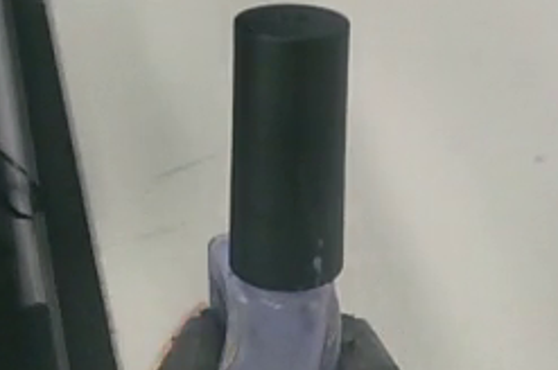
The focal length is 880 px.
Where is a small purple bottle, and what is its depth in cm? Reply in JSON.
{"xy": [276, 265], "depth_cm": 11.5}
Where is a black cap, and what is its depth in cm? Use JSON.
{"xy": [292, 50], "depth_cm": 10.2}
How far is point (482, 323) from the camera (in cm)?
47.7
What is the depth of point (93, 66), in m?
0.631
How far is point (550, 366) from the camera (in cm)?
45.9
